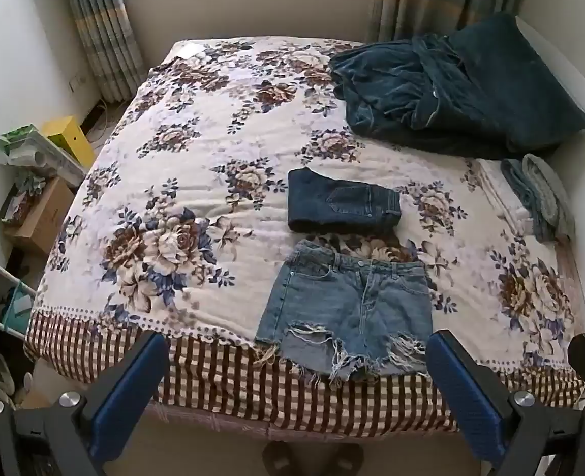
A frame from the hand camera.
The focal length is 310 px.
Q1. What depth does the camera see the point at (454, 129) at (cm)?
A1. Looks like 99.4 cm.

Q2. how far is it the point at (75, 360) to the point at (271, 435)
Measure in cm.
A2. approx 58.6 cm

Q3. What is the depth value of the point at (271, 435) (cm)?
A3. Close to 65.2 cm.

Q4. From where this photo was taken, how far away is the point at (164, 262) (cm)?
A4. 83.6 cm, roughly.

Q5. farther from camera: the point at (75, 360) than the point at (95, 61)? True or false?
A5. False.

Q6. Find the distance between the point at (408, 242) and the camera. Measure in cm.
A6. Around 87.4 cm.

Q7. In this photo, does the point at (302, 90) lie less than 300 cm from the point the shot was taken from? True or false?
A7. True.

